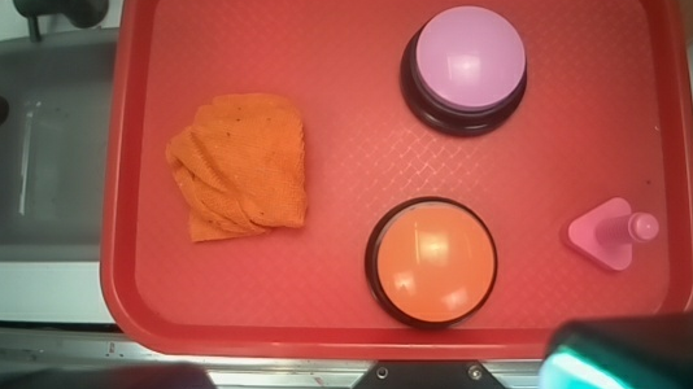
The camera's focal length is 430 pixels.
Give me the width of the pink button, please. 70 millimeters
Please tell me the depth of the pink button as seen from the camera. 268 millimeters
